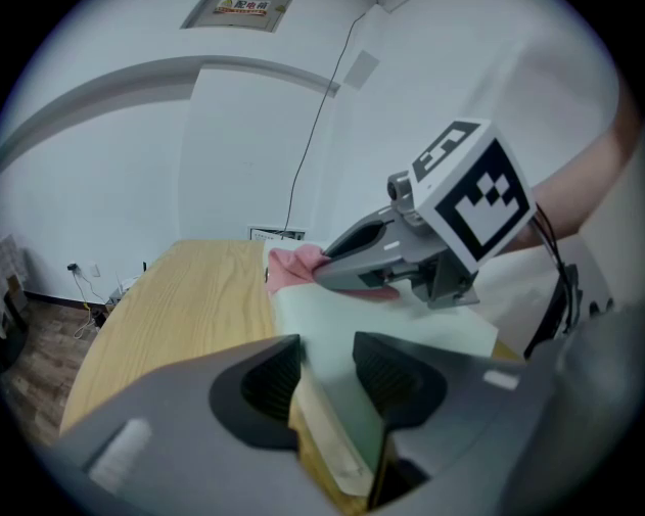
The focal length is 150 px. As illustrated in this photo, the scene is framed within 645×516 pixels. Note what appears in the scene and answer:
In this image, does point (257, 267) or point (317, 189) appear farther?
point (317, 189)

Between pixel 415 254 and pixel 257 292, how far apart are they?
0.220 metres

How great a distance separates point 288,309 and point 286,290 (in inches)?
0.94

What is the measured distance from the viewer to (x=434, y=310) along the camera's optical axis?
0.132 metres

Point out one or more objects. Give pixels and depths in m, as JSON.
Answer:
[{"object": "cloth", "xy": [293, 266], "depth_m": 0.167}]

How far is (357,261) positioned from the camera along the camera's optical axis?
0.132m

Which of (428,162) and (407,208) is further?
(407,208)

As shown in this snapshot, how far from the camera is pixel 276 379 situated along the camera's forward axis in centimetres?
6.5

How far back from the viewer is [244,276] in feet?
0.849

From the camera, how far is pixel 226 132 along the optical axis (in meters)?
0.484

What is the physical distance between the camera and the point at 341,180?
0.717 metres

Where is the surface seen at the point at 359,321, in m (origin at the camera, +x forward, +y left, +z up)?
(0.120, -0.030, -0.052)

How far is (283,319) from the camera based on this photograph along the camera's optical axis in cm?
13.7

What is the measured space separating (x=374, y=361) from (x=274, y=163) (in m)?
0.769

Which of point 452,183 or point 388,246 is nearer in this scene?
point 452,183

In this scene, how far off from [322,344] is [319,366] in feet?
0.058

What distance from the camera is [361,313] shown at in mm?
127

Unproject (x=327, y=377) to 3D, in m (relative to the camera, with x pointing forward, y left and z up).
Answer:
(0.086, -0.003, -0.078)
